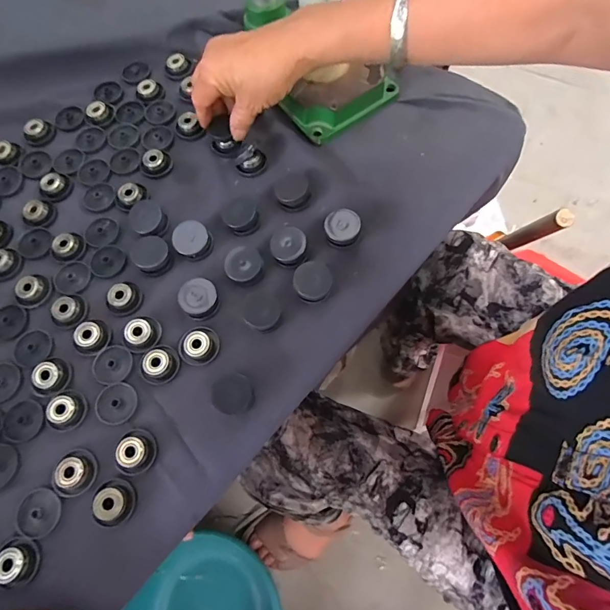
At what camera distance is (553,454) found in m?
0.272

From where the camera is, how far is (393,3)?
308 mm

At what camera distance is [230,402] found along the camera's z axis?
1.059ft

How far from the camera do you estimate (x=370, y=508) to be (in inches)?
15.37

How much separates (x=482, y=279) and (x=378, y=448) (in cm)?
21.3

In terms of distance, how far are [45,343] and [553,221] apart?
68.4 centimetres

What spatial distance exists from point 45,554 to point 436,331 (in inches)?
18.00

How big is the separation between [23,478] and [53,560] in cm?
6.7

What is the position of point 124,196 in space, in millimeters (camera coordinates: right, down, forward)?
(-180, -108, 409)

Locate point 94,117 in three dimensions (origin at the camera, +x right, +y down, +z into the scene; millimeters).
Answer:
(-235, -210, 458)

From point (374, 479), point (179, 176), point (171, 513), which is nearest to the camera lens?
point (171, 513)

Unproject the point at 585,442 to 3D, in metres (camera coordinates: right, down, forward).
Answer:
(0.168, 0.082, 0.245)

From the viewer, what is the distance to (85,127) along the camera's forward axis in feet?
1.491

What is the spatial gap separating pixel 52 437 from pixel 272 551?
48.8 cm

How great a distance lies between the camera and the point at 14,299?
1.246 feet

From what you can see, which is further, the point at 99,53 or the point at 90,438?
the point at 99,53

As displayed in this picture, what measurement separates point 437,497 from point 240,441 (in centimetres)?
20.3

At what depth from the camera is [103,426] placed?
1.096 ft

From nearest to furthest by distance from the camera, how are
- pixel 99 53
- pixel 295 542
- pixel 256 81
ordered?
pixel 256 81 < pixel 99 53 < pixel 295 542

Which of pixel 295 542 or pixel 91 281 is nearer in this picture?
pixel 91 281

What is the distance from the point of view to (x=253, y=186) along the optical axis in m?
0.423

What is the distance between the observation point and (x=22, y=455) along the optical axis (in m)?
0.330
